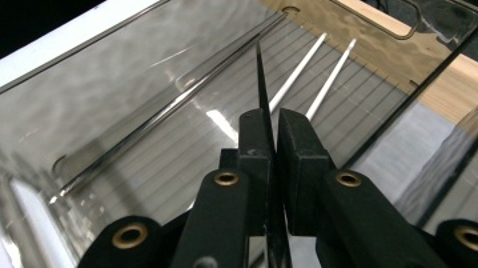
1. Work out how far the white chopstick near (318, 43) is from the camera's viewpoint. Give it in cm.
Around 25.8 centimetres.
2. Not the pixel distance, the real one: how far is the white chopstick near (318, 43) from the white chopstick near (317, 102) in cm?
Around 6.2 centimetres.
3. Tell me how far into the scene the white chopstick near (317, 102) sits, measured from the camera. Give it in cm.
Around 22.7 centimetres.
